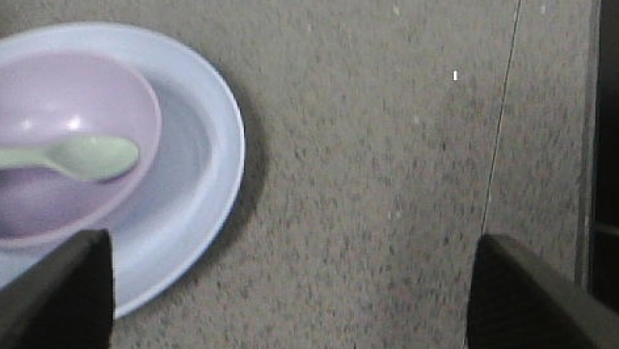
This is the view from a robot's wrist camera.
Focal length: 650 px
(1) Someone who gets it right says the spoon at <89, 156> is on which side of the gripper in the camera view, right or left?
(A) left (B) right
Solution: (A) left
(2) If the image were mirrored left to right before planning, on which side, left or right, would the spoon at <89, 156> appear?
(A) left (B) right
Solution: (B) right
